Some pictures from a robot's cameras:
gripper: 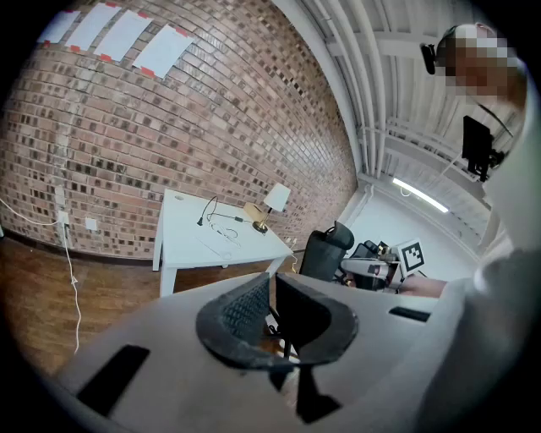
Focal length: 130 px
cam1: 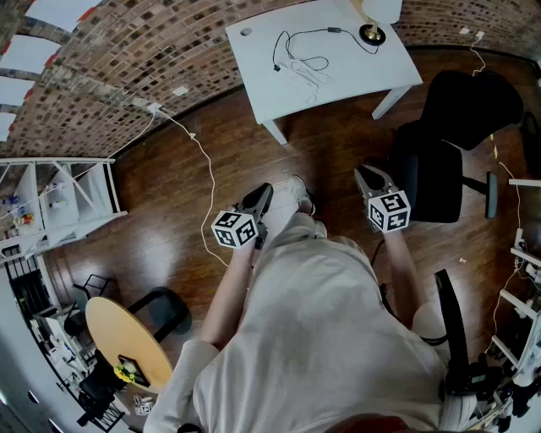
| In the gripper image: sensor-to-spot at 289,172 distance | 52.6 inches |
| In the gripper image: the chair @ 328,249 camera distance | 35.1 inches |
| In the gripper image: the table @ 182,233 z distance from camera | 18.8 inches |
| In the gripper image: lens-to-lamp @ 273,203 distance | 35.0 inches |
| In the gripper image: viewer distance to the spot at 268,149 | 40.3 inches |
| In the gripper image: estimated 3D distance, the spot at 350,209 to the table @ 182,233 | 163.6 inches |
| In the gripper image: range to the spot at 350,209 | 139.5 inches |
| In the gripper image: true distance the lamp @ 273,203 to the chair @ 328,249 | 21.2 inches |
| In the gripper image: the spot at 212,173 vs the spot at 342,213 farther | the spot at 342,213 |
